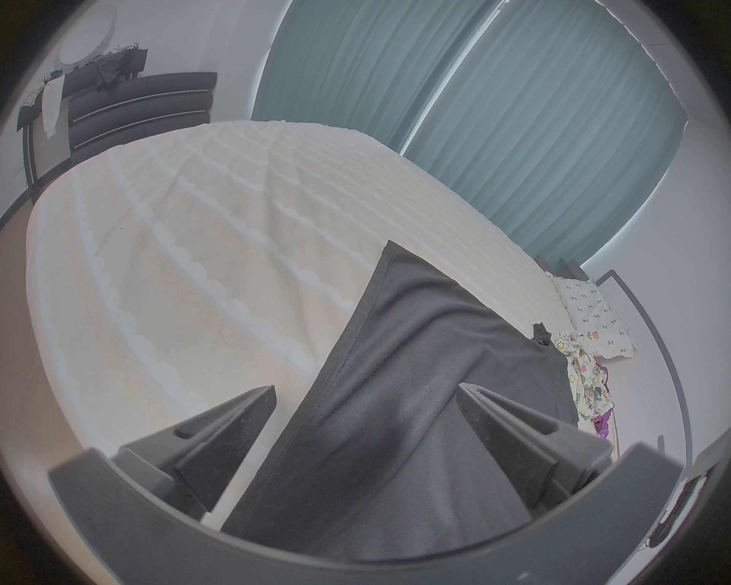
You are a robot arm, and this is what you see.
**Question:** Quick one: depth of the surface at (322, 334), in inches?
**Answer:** 6.8

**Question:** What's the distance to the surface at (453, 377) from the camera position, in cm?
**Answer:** 20.1

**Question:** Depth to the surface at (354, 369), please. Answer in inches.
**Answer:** 6.2

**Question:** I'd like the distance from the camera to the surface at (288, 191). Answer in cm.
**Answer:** 28.2

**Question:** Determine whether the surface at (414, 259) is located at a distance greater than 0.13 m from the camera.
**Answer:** yes

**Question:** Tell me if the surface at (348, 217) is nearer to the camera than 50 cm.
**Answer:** yes

